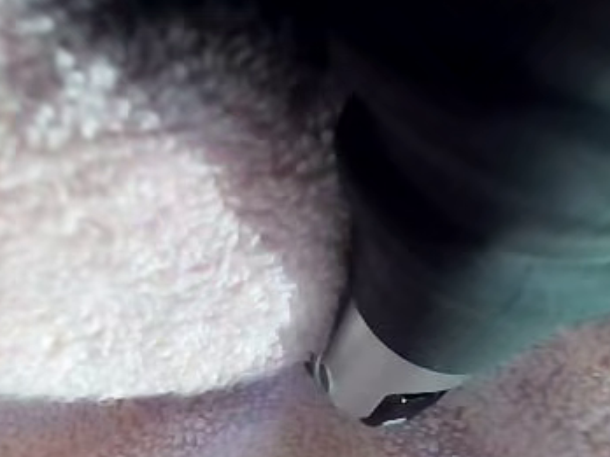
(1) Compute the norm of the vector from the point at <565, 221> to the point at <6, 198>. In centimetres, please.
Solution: 8.3 centimetres
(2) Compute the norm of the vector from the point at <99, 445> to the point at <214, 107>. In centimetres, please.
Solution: 6.9 centimetres
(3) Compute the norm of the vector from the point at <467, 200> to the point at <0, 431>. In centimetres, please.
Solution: 10.0 centimetres
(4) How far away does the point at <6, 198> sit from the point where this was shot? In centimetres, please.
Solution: 9.0 centimetres
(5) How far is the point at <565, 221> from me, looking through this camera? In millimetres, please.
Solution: 65 millimetres
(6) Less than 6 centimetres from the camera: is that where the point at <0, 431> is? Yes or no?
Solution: no
